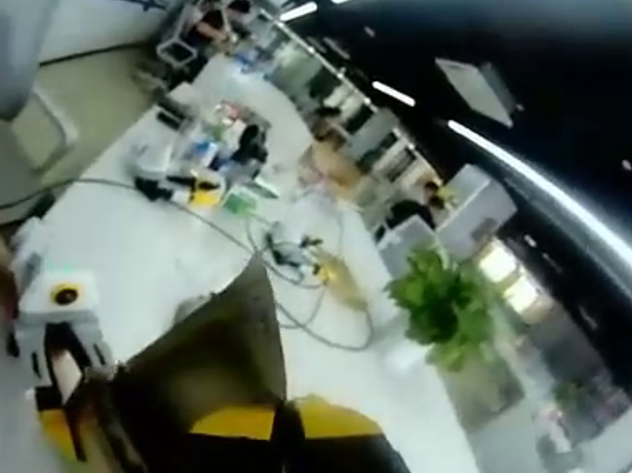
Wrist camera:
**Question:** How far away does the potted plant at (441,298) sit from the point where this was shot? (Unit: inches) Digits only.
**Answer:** 31.7

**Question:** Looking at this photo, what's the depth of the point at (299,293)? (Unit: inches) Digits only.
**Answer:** 32.7

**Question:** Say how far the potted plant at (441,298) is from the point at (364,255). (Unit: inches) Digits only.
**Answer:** 26.7

